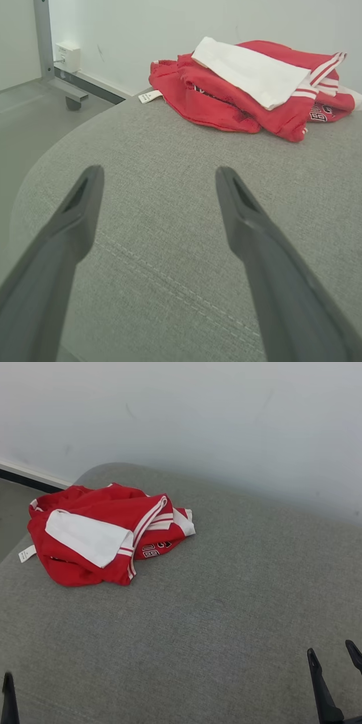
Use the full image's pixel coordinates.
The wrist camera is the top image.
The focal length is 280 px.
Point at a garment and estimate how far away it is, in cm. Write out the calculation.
Position in the image: (253, 86)
Opposite edges: (192, 57), (294, 92)
Apparent size = sqrt((294 - 192)^2 + (92 - 57)^2) = 108 px
True size ≈ 12.9 cm
Distance from the camera = focal length * true size / apparent size = 280 * 12.9 / 108 = 33.4 cm
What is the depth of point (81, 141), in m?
0.338
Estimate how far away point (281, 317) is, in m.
0.060
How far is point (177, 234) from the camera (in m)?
0.239
